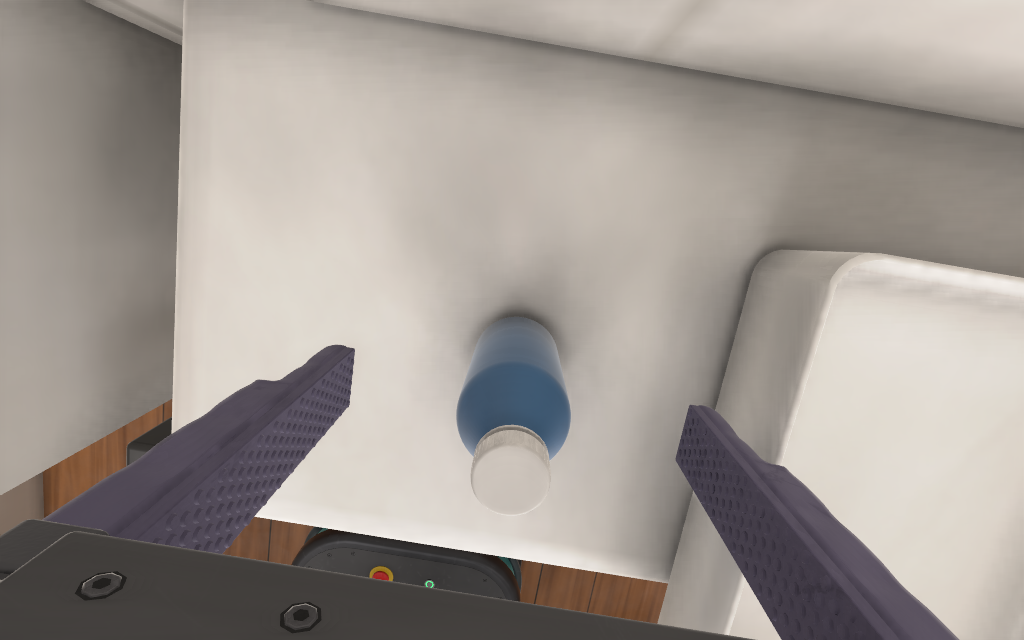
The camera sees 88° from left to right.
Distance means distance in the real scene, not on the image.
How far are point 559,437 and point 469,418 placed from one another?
3.3 centimetres

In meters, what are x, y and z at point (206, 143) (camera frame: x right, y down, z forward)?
(-0.152, -0.088, 0.263)

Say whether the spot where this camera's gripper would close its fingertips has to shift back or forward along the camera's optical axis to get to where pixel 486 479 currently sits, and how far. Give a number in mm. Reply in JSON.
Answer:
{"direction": "back", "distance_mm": 49}

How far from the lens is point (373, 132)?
26.0cm

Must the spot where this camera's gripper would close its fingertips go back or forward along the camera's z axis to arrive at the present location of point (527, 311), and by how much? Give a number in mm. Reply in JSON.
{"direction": "forward", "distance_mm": 72}

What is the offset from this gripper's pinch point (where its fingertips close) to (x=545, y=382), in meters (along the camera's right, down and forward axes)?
(0.010, -0.010, -0.013)

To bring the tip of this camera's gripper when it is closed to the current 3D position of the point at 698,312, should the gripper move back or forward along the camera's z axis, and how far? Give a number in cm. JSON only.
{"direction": "forward", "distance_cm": 7.0}

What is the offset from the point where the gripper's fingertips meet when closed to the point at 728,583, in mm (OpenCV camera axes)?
(91, 81, 23)

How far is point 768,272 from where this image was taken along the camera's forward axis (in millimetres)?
246

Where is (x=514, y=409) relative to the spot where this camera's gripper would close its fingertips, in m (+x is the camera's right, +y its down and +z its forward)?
(-0.001, -0.003, -0.027)

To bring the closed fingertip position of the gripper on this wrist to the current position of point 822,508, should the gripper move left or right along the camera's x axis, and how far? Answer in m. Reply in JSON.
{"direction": "right", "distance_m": 0.078}

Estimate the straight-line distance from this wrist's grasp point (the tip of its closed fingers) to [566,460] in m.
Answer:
0.10

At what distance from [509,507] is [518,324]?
113mm

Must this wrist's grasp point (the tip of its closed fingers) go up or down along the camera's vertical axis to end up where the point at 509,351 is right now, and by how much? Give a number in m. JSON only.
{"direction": "up", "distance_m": 0.020}

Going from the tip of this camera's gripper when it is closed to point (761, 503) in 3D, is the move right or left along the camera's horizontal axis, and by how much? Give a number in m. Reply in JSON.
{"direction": "right", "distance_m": 0.064}

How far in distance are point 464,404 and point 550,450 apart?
35 millimetres

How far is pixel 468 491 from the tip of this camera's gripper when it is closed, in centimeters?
11.8

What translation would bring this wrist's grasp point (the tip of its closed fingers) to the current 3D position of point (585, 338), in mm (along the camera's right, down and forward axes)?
(36, -23, 75)

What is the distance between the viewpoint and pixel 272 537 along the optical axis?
4.462 feet

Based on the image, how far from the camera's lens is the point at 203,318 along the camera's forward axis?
282mm
